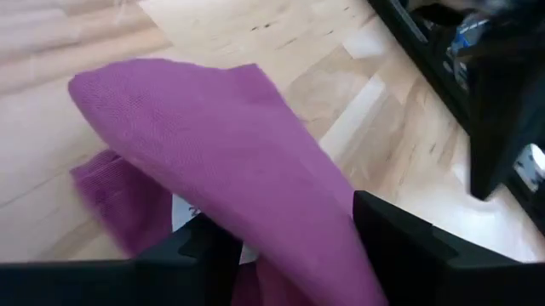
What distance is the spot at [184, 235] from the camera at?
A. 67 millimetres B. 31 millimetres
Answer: A
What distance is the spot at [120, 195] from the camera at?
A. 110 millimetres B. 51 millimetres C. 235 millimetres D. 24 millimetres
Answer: A
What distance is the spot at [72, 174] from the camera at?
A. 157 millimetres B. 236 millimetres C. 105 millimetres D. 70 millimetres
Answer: C
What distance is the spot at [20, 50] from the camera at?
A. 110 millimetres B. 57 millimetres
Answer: A
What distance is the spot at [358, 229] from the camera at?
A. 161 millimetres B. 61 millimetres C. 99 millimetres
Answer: C
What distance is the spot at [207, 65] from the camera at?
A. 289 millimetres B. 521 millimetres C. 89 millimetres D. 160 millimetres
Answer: D
